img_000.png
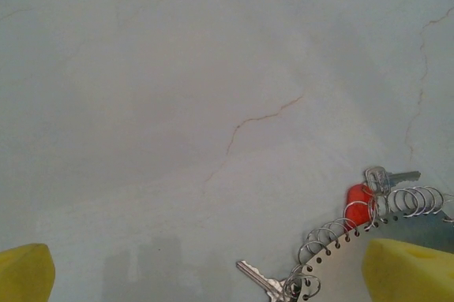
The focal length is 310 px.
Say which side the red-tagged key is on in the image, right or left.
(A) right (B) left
A
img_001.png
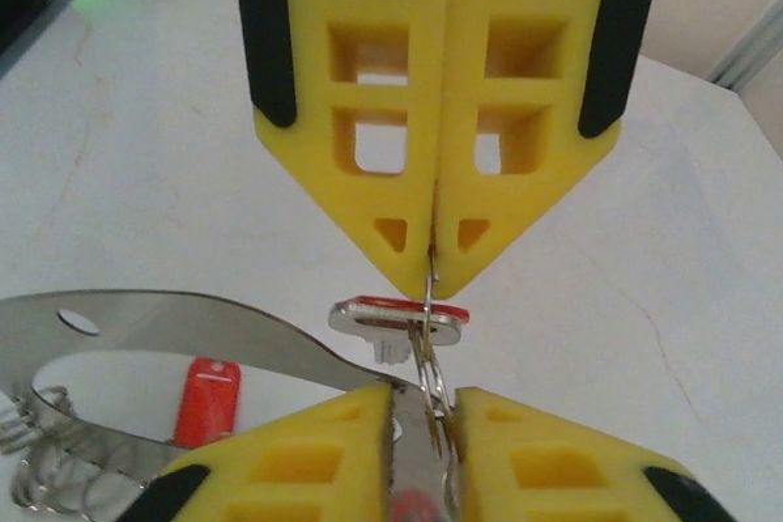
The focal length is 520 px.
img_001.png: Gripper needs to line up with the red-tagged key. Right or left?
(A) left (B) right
A
